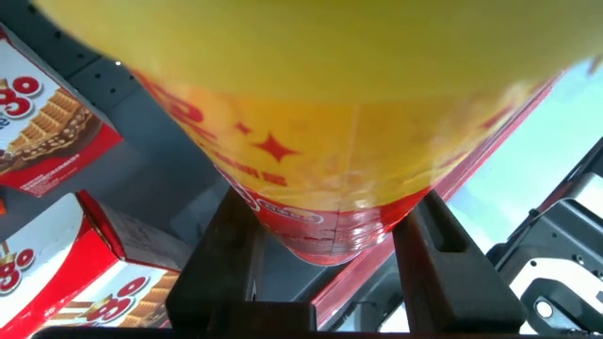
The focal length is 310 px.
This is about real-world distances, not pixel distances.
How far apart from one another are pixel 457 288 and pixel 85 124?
30.8cm

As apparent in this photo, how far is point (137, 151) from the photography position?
0.993 ft

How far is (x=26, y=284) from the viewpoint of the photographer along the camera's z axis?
0.402 feet

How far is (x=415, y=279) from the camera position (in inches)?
3.26

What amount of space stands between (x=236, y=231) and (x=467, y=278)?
0.058 metres

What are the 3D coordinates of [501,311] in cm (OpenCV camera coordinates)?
(4.2, 2.9, 6.4)

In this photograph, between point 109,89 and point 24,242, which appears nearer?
point 24,242

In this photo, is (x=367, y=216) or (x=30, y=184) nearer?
(x=367, y=216)

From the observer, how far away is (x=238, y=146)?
4.5cm

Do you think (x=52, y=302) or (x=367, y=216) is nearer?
(x=367, y=216)

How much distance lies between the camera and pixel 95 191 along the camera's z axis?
0.942 feet

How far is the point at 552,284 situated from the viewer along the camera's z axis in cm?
33.1

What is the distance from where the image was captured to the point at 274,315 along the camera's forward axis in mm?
62

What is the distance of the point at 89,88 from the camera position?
0.292 meters

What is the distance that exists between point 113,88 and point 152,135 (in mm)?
58

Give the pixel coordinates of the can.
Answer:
(329,141)

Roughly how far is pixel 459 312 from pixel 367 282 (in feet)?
0.645

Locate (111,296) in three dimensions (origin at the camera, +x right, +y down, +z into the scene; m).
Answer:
(-0.083, 0.054, 0.136)
